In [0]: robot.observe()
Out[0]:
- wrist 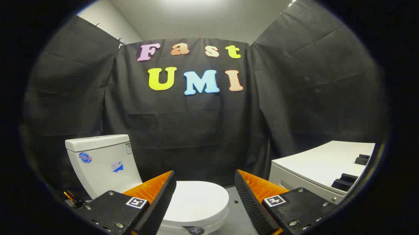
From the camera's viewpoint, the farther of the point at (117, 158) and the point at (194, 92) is the point at (194, 92).
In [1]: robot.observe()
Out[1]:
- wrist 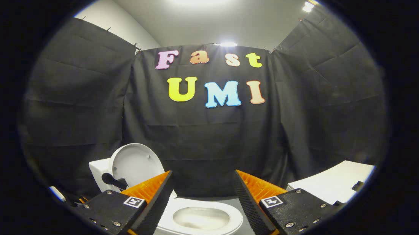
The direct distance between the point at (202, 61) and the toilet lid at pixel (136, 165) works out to one hundred fifty-two centimetres.
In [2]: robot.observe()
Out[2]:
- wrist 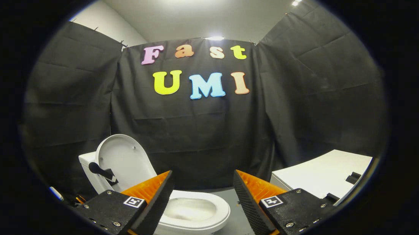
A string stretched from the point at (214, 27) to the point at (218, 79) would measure two hundred two centimetres.
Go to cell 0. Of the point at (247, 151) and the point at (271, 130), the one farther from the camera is the point at (247, 151).
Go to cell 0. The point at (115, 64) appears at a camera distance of one hundred fourteen centimetres.
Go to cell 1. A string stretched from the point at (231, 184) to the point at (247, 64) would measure one hundred fifty-nine centimetres.
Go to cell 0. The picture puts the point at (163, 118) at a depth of one hundred fourteen centimetres.
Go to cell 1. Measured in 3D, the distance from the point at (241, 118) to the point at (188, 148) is sixty-two centimetres.
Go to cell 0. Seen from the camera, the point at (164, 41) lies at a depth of one hundred forty-nine centimetres.
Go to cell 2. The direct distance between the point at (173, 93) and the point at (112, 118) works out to seventy-six centimetres.
